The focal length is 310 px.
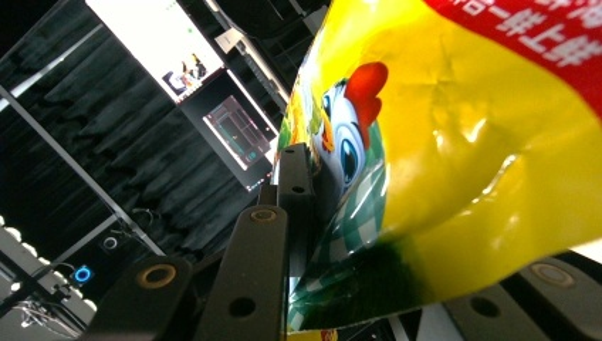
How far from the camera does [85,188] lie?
2.432 meters

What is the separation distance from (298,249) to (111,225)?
109.01 inches

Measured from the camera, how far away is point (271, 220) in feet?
0.254

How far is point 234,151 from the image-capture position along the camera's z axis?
80.03 inches

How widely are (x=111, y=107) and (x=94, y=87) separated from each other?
0.671ft

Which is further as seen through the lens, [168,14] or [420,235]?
[168,14]

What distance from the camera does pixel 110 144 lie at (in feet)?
8.036

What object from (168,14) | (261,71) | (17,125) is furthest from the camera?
(17,125)

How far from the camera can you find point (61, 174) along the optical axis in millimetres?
2414

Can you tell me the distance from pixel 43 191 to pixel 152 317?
3.095 metres

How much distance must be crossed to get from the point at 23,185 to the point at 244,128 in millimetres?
1885

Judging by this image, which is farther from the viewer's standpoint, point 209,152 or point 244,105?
point 209,152

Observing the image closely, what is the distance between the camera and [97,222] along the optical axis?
2.444m

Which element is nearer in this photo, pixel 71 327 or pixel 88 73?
pixel 71 327

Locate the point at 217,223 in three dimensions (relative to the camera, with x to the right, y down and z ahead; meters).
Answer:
(-0.690, 0.439, 2.563)

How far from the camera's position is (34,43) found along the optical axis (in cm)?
236.5

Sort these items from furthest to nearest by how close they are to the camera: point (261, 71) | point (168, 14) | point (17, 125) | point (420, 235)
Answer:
point (17, 125), point (168, 14), point (261, 71), point (420, 235)

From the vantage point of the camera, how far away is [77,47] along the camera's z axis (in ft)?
7.831

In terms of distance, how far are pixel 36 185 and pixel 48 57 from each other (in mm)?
1004

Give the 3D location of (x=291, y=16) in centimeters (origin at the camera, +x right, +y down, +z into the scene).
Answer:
(-4.4, -74.2, 147.5)

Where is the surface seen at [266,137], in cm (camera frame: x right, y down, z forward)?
(-22.8, -22.2, 203.0)

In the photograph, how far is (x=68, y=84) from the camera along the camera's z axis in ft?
7.898

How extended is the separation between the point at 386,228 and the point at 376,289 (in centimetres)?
1.5
